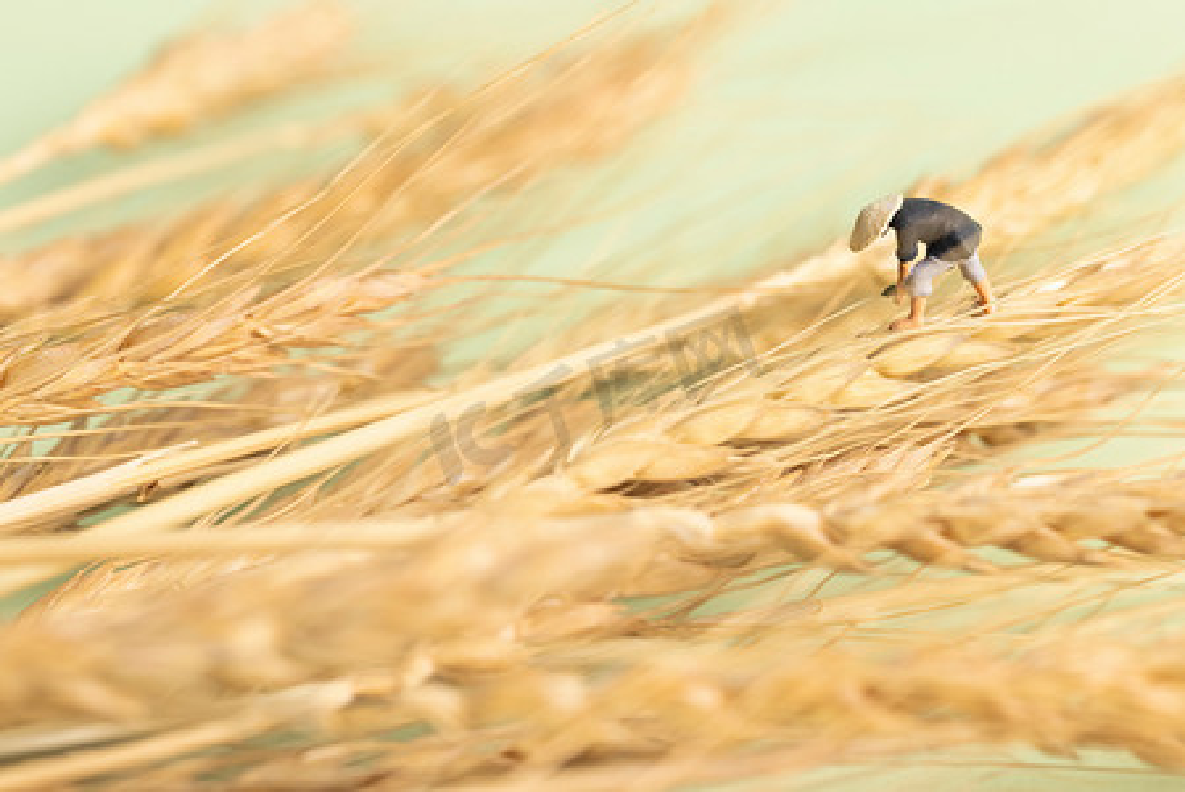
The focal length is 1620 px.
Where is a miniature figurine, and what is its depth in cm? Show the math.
Location: (938, 241)
Edges: (869, 204), (993, 310)
Size in pixels = √((993 - 869)² + (310 - 204)²) = 163 px
True size ≈ 1.6 cm
Depth = focal length × true size / size in pixels = 1620 × 1.6 / 163 = 15.9 cm
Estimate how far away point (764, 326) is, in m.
0.18
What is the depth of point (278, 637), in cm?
12.0
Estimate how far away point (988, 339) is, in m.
0.17
